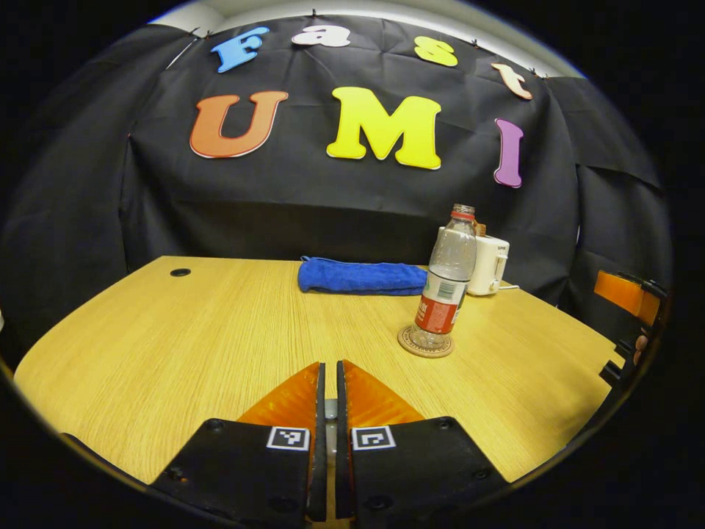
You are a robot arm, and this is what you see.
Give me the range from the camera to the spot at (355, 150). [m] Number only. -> 0.580
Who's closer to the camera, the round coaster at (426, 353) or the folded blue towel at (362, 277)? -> round coaster
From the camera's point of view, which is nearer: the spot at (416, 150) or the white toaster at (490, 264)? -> white toaster at (490, 264)
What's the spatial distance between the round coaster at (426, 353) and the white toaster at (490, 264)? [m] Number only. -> 0.316
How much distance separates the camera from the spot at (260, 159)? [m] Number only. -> 0.548
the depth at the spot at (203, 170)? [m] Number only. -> 0.522
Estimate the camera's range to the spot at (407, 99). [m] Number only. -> 0.541
